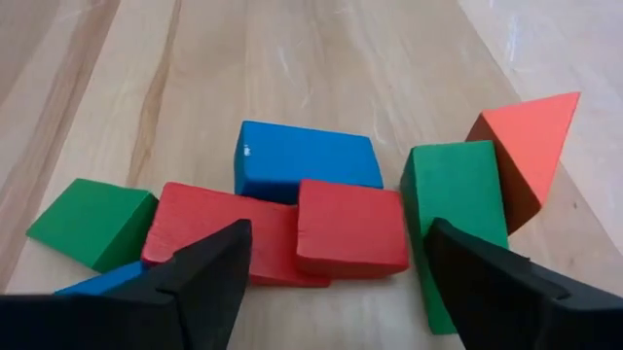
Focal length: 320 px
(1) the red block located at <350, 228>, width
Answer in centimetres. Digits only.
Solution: 3.7
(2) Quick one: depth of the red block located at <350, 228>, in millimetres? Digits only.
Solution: 105
